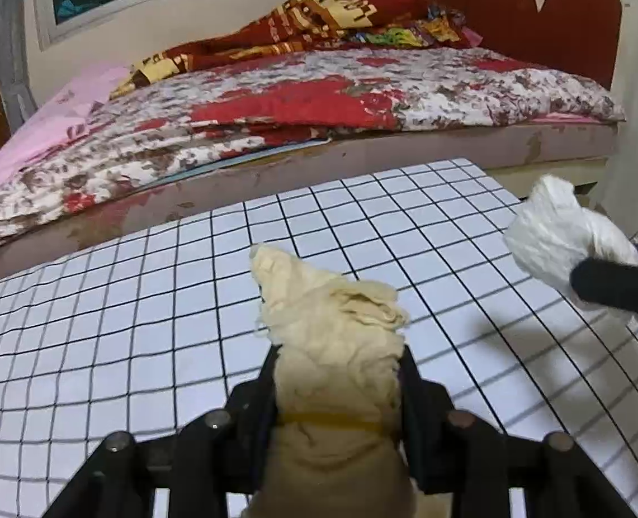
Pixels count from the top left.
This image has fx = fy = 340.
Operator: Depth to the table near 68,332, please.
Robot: around 29.4 cm
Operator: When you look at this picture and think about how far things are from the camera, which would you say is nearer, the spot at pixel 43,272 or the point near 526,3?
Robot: the spot at pixel 43,272
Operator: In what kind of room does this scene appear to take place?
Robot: A bedroom.
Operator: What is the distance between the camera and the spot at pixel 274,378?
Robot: around 9.7 cm
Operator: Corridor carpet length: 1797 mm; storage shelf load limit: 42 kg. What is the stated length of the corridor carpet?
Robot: The stated length of the corridor carpet is 1797 mm.
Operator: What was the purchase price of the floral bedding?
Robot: The price of the bedding cannot be determined from the photo.
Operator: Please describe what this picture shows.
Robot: A black gripper holds a bundle of cream-coloured cloth above a white surface with a black grid pattern, with a second black gripper part and white material at the right and a bed covered in floral bedding behind.
